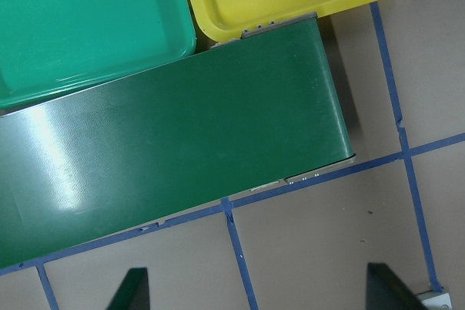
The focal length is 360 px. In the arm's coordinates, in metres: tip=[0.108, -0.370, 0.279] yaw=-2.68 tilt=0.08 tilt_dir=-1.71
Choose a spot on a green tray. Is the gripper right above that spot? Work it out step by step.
Green tray: pixel (80, 28)
Spot straight below the gripper: (232, 190)
Gap right in the image ≈ -0.170 m
Gap up in the image ≈ 0.185 m
Image right, in the arm's axes = (cos(yaw), sin(yaw)) = (cos(-2.68), sin(-2.68)) = (-0.895, -0.445)
Image up, in the arm's axes = (-sin(yaw), cos(yaw)) = (0.445, -0.895)
Move = gap right × image right + gap up × image up = -0.170 × (-0.895, -0.445) + 0.185 × (0.445, -0.895) = (0.234, -0.090) m
Goal = tip + move = (0.108, -0.370) + (0.234, -0.090) = (0.342, -0.460) m
Distance to move = √(0.234² + (-0.090)²) = 0.251 m
Lined up (within 0.02 m)? 0.251 ≥ 0.02, so no
